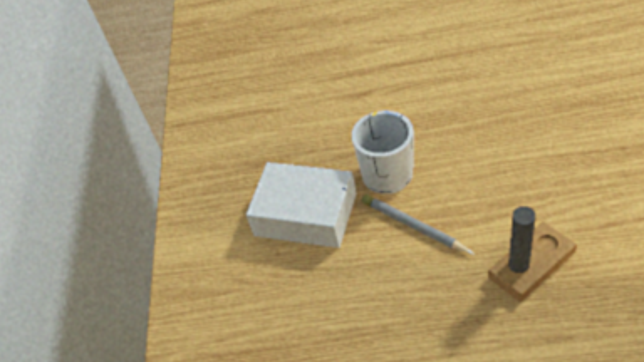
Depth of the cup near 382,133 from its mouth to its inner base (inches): 1.8 inches
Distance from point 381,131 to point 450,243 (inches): 4.7 inches
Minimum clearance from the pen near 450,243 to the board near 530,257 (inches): 0.8 inches
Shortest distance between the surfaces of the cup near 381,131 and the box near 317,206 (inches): 0.4 inches
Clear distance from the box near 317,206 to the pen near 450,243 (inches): 0.3 inches
